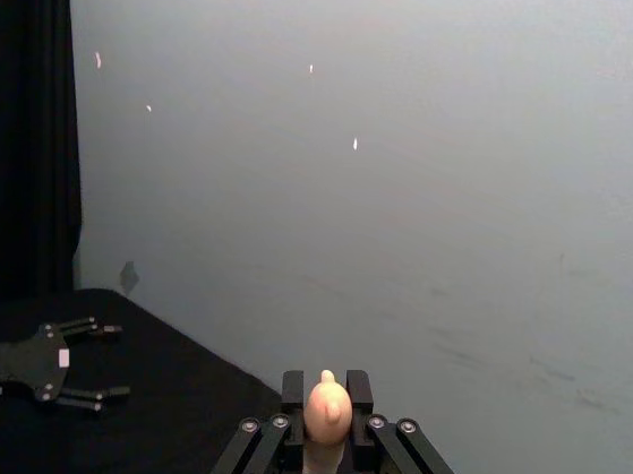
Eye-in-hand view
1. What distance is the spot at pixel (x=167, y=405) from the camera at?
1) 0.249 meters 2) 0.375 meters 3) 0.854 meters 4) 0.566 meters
4
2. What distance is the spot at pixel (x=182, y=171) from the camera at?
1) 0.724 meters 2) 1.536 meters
1
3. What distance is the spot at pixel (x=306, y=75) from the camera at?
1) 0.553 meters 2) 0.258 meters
1
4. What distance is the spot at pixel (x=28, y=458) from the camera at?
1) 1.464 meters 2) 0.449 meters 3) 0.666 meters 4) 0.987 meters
2
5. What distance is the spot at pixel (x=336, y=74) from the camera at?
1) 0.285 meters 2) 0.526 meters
2
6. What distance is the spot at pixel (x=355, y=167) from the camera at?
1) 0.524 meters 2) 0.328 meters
1
